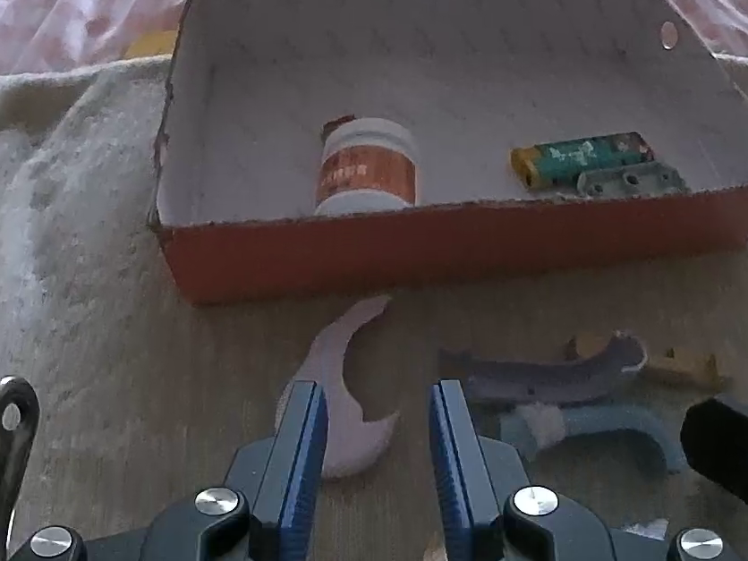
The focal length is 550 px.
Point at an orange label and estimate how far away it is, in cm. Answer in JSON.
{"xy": [383, 169], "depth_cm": 19.9}
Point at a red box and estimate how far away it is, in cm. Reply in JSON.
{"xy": [493, 36], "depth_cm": 31.3}
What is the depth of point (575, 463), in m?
0.180
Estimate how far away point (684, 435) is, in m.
0.109
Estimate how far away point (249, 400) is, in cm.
18.9
